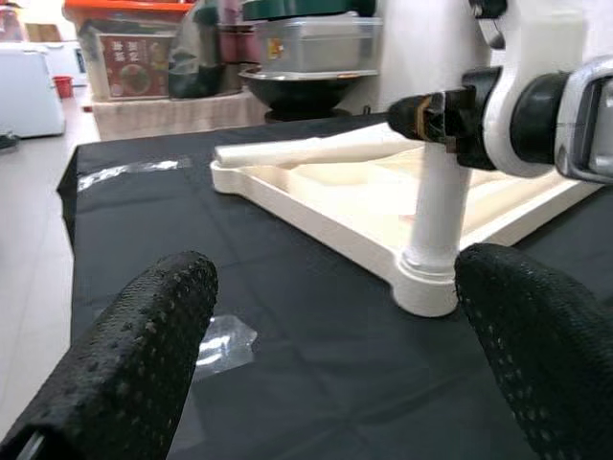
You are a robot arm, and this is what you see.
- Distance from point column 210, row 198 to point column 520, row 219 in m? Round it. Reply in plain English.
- From point column 520, row 219 to point column 210, row 198 it is 0.36 meters.
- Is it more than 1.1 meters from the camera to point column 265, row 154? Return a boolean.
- false
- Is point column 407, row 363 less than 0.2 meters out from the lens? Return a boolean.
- false
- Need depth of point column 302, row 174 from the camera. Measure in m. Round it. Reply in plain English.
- Along the camera's viewing axis, point column 302, row 174 is 0.50 meters out.
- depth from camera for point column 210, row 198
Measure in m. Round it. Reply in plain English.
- From the lens, point column 210, row 198 is about 0.50 meters away.
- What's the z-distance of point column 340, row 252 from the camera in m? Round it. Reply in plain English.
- By my estimate, point column 340, row 252 is 0.38 meters from the camera.
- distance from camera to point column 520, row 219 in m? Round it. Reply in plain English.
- From where the picture was taken, point column 520, row 219 is about 0.39 meters away.
